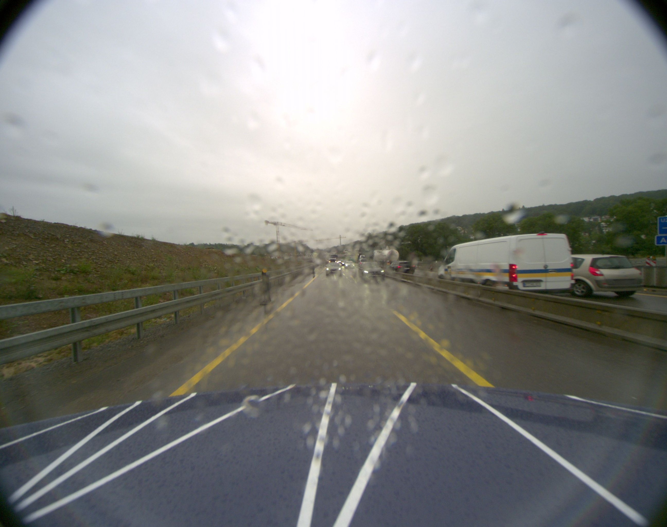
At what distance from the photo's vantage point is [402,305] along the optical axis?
8.92 m

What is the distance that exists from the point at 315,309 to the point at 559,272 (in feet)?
24.2

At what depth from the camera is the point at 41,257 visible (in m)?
9.87

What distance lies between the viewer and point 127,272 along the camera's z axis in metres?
12.6

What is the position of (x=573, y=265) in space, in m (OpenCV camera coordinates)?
(6.65, -0.02, 6.53)

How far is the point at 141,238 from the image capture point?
59.2ft

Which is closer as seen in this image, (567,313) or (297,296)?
(567,313)

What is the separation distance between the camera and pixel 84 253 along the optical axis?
471 inches

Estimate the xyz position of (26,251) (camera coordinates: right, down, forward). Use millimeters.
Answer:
(-12818, -624, 9733)

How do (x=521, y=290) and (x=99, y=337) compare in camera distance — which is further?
(x=521, y=290)

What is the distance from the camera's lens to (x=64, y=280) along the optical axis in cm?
942

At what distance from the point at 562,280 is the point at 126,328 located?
35.4 ft

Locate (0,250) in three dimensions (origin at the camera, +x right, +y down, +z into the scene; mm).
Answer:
(-12732, -587, 8910)

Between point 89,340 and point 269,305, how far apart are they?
5575 mm

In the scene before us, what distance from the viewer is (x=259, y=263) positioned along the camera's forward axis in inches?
1480

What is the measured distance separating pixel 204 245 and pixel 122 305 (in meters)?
23.8

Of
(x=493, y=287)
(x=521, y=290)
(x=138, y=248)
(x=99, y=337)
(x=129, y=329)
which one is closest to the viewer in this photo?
(x=99, y=337)

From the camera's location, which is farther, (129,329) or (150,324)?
(150,324)

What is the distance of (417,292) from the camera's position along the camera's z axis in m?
12.0

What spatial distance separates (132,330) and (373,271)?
17.2 meters

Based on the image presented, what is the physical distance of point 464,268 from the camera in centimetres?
1010

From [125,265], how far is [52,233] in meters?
3.32

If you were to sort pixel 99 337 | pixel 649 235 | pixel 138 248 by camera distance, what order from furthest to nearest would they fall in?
pixel 138 248 → pixel 649 235 → pixel 99 337
